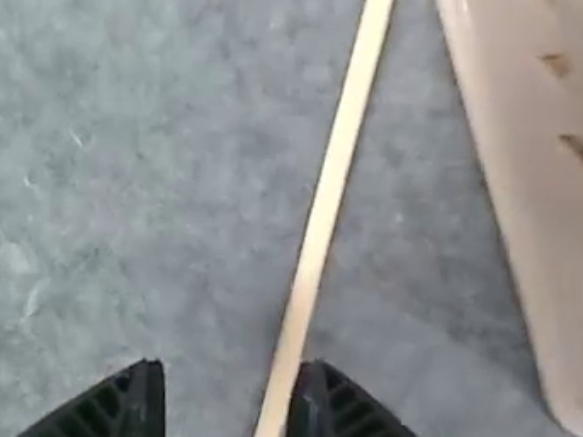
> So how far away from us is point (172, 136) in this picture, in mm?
That's 165mm.
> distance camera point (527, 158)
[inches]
6.6in.
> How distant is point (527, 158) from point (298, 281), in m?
0.056m
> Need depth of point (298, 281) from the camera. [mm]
It's 175mm away.
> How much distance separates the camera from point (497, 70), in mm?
The camera is 168mm from point (497, 70).
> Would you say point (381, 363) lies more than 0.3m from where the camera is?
no
